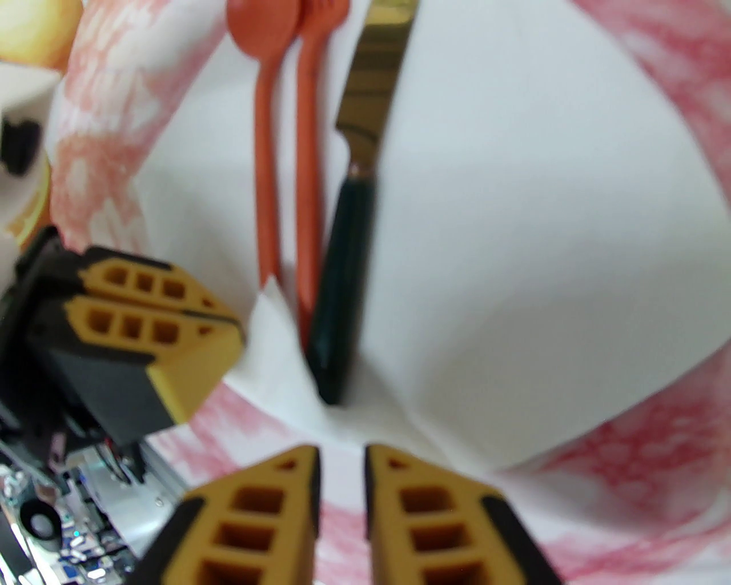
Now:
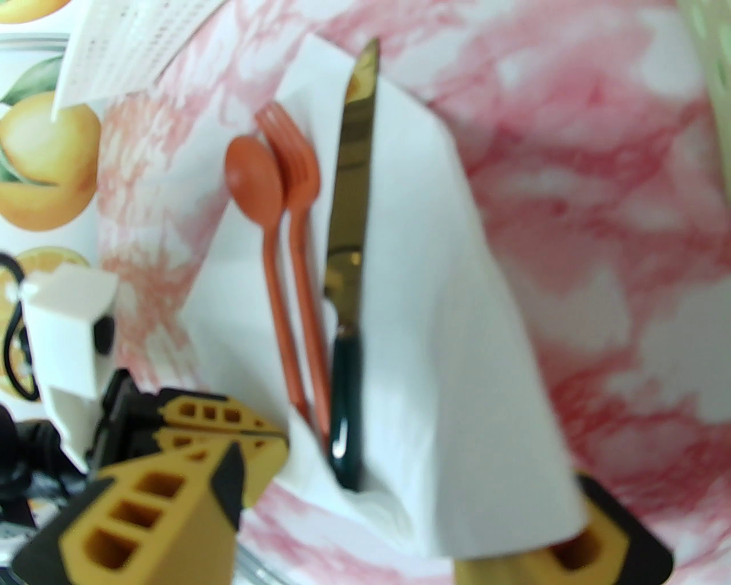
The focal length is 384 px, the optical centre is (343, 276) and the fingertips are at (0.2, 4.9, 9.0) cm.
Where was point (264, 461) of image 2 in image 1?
[210, 356]
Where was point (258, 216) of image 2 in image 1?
[258, 49]
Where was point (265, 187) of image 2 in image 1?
[275, 10]
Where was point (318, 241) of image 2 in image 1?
[335, 66]
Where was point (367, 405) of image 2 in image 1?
[373, 274]
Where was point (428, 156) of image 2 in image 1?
out of view
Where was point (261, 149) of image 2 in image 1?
out of view
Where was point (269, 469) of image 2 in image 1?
[215, 367]
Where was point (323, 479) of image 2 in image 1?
[295, 383]
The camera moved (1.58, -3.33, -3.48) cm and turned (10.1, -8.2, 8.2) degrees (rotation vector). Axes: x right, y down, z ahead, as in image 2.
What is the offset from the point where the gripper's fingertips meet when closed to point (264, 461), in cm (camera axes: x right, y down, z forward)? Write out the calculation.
Match in image 1: (210, 356)
Lens distortion: too large to triangulate
Estimated depth ≈ 16.0 cm
Right of the camera ≈ -3.7 cm
Down from the camera ≈ 8.7 cm
Offset = (right, down, depth) - fingertips = (-3.7, 8.7, 16.0) - (0.2, 4.9, 9.0) = (-3.9, 3.8, 7.0) cm
Between the fingers? no
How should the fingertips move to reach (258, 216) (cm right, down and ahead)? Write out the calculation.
Match in image 1: (258, 49)
Lens distortion: too large to triangulate
Estimated depth ≈ 17.1 cm
Right of the camera = (x - centre x) · depth / focal length = (258 - 343) · 17.1 / 384 = -3.8 cm
Down from the camera = (y - centre y) · depth / focal length = (216 - 276) · 17.1 / 384 = -2.7 cm
Offset = (right, down, depth) - fingertips = (-3.8, -2.7, 17.1) - (0.2, 4.9, 9.0) = (-4.0, -7.6, 8.1) cm
Between the fingers? no
